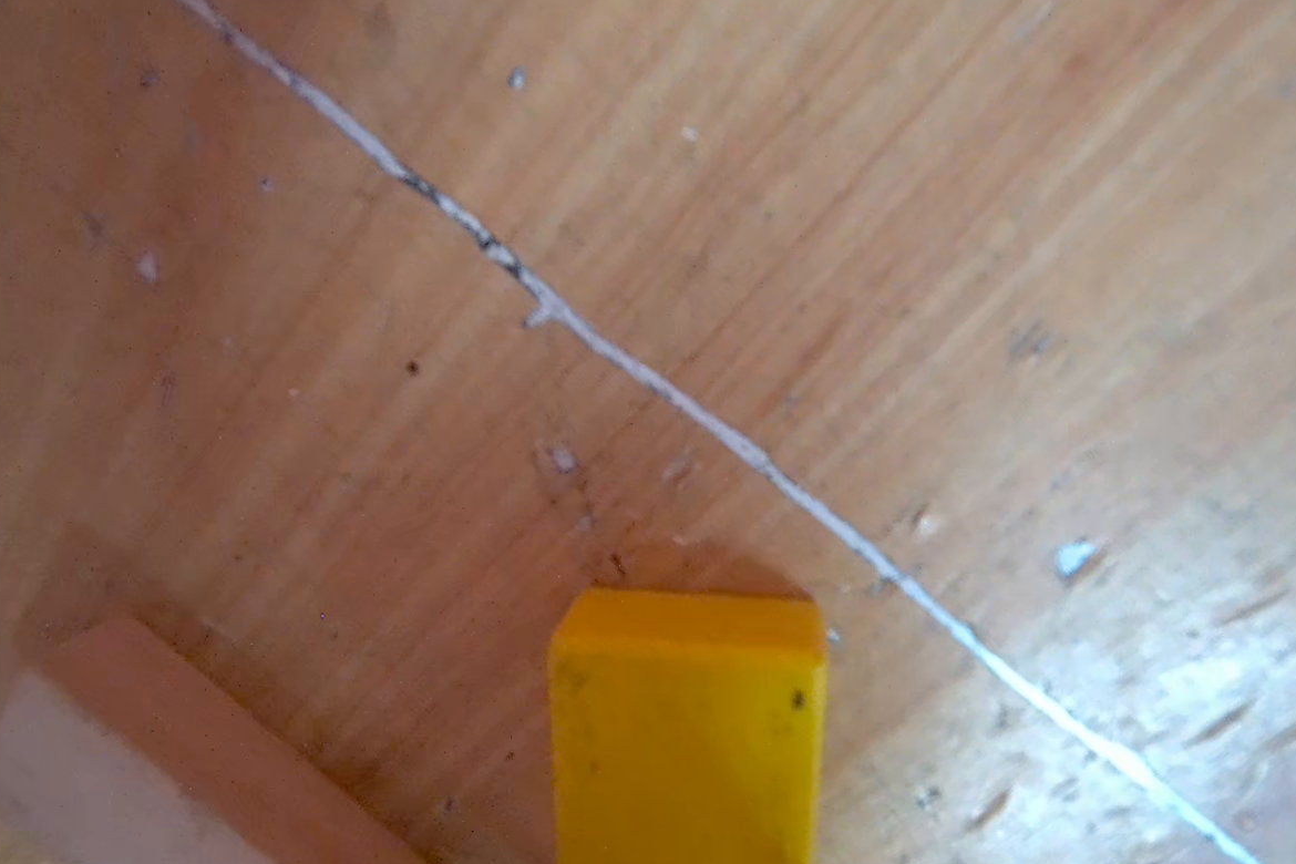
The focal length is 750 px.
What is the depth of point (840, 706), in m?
0.09
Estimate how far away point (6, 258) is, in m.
0.09
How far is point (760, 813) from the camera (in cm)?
7.8
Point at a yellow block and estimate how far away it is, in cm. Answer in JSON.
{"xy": [686, 679], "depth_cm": 7.6}
